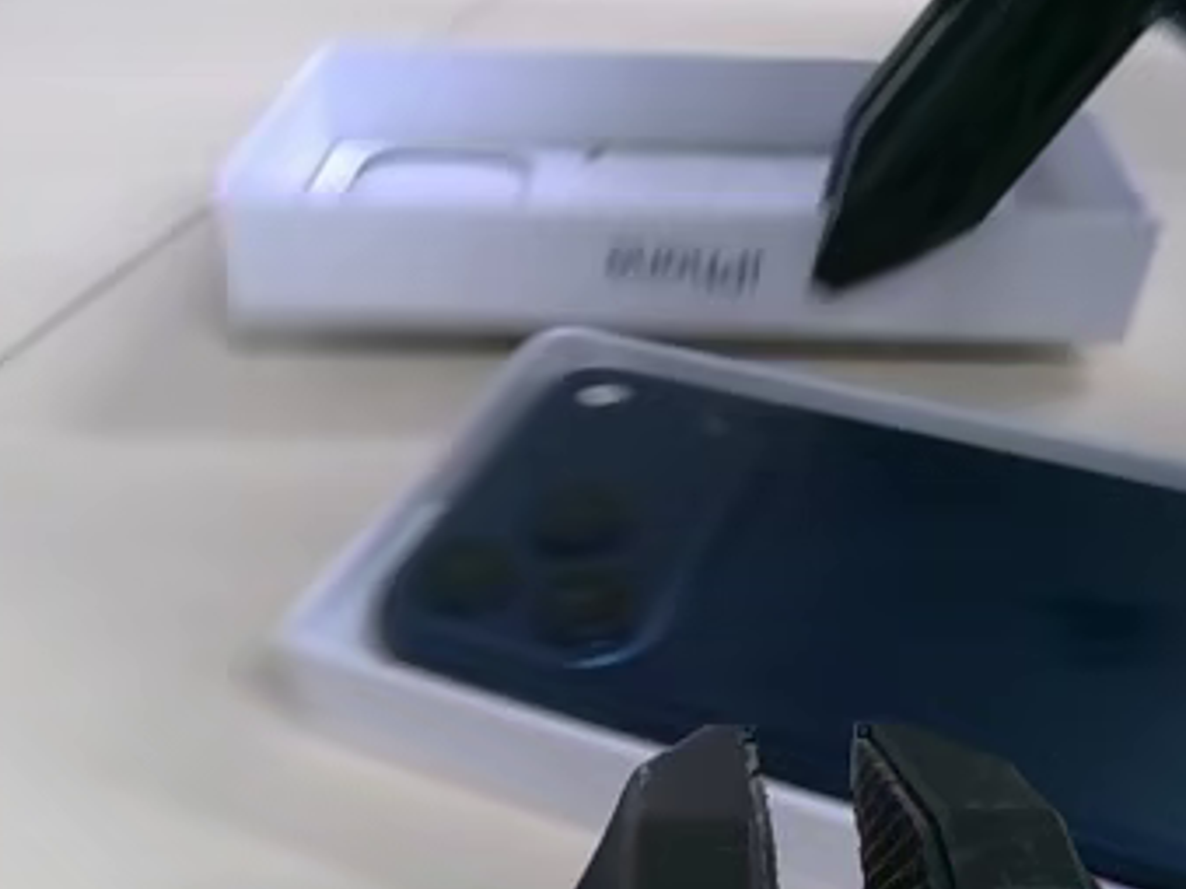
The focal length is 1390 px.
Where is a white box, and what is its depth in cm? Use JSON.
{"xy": [572, 166], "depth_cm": 33.9}
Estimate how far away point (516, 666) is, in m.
0.196
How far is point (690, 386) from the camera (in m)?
0.245
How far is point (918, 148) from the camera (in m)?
0.245
